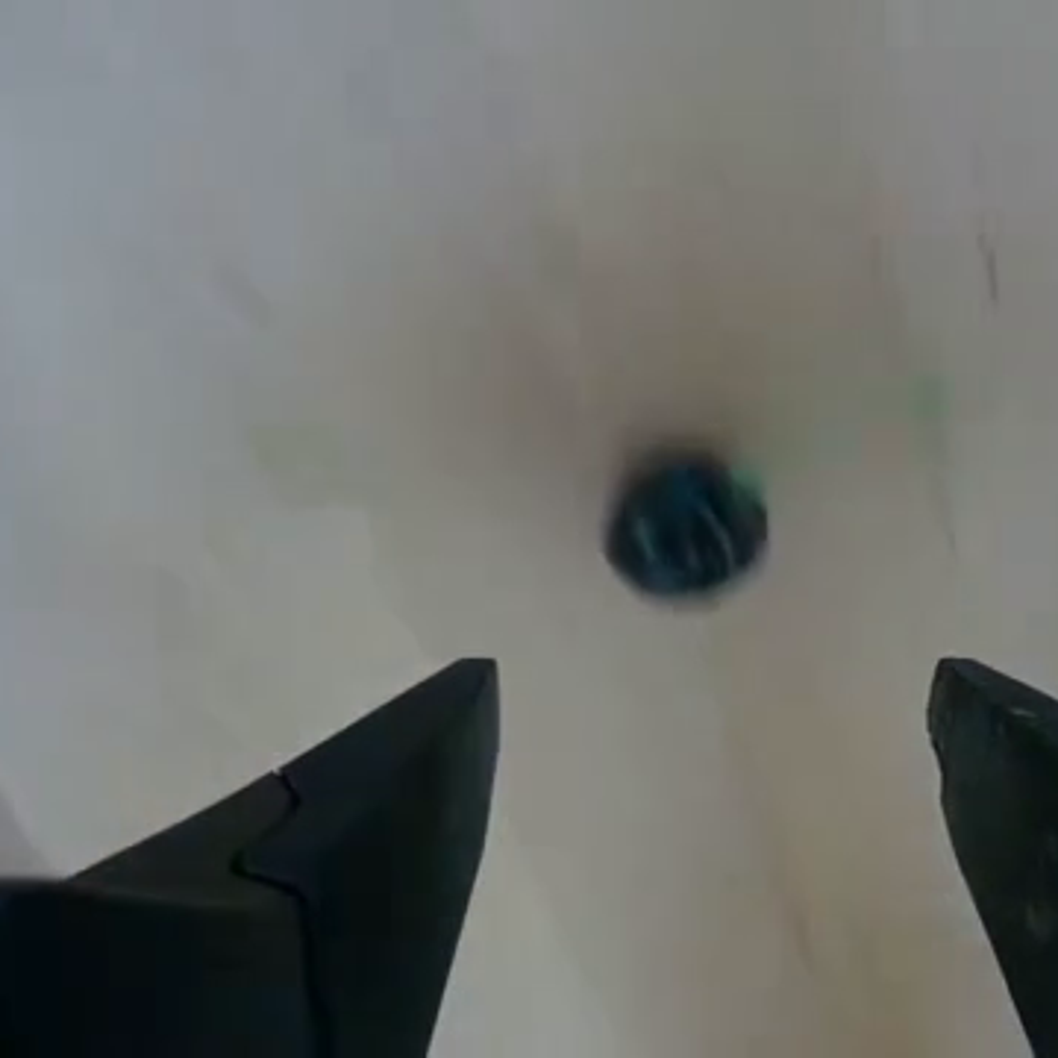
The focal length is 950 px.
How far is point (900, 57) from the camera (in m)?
0.143
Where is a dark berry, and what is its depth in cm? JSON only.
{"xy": [686, 530], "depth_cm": 16.0}
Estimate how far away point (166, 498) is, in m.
0.169
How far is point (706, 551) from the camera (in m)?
0.160
